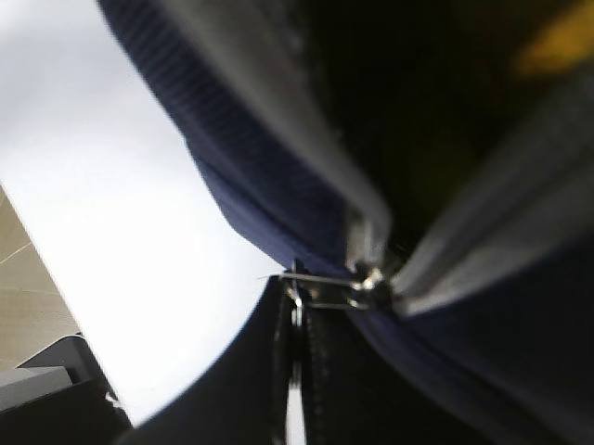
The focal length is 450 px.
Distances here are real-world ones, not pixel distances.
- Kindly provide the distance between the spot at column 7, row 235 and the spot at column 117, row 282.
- I'd say 98.9 cm.
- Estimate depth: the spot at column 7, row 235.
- Maybe 101.0 cm.
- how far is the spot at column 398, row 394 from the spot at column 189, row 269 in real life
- It's about 14.4 cm.
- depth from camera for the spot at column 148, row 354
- About 18.5 cm.
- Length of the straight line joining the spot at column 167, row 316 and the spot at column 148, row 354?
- About 1.6 cm, straight-line.
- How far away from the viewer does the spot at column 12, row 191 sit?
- The spot at column 12, row 191 sits about 21.5 cm away.
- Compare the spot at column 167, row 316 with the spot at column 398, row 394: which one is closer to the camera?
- That would be the spot at column 398, row 394.
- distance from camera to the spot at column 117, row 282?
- The depth is 19.7 cm.
